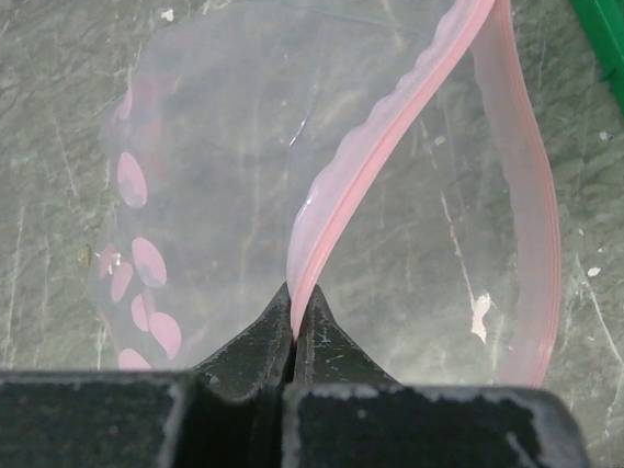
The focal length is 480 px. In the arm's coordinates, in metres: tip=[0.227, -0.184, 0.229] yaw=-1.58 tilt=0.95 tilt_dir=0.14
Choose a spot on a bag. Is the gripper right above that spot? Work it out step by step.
Bag: pixel (264, 116)
Going straight down, the gripper lands at: (372, 273)
Offset right in the picture ~ -0.087 m
Offset up in the picture ~ 0.124 m
Picture right, in the arm's axes = (cos(yaw), sin(yaw)) = (cos(-1.58), sin(-1.58)) = (-0.009, -1.000)
Picture up, in the arm's axes = (-sin(yaw), cos(yaw)) = (1.000, -0.009)
Move = offset right * picture right + offset up * picture up = -0.087 * (-0.009, -1.000) + 0.124 * (1.000, -0.009) = (0.125, 0.086) m
Target = tip + move = (0.227, -0.184) + (0.125, 0.086) = (0.352, -0.098) m
Distance to move = sqrt(0.125**2 + 0.086**2) = 0.152 m
Lined up (within 0.02 m)? 0.152 >= 0.02, so no
